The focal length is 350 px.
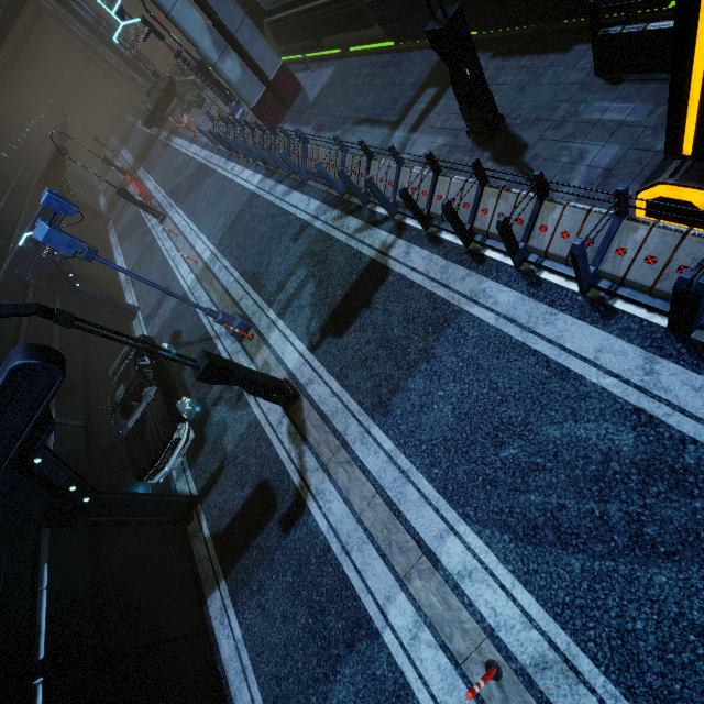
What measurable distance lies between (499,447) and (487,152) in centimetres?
627

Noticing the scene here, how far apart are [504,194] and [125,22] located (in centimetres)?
1856

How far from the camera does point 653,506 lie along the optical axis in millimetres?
4223

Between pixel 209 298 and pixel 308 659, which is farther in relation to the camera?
pixel 209 298

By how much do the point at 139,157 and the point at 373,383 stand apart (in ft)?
119

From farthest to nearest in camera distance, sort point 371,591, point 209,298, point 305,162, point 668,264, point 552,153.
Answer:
1. point 209,298
2. point 305,162
3. point 552,153
4. point 371,591
5. point 668,264

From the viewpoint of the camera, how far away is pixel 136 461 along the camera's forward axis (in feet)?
29.7

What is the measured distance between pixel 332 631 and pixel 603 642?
4044 millimetres

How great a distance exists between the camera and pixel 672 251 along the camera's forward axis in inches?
176

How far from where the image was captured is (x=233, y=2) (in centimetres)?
1238

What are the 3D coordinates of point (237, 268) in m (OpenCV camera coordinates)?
(-4.19, -3.02, 12.82)

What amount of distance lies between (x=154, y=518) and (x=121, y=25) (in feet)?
63.6

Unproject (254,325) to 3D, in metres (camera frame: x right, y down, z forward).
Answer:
(-3.01, -0.83, 10.88)

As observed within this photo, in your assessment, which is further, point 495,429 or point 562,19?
point 562,19

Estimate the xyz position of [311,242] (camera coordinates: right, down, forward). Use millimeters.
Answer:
(-1201, -3275, 10531)

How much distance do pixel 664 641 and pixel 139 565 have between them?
30.4ft

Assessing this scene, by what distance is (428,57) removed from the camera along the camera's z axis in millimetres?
10250

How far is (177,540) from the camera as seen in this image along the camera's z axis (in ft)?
29.7

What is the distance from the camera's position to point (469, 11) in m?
8.82

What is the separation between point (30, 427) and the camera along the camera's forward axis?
5.95m

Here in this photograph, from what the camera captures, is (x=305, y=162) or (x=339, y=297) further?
(x=305, y=162)

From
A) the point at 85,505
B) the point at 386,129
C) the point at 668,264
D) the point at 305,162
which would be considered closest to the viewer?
the point at 668,264

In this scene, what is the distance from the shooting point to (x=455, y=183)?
6.96 metres
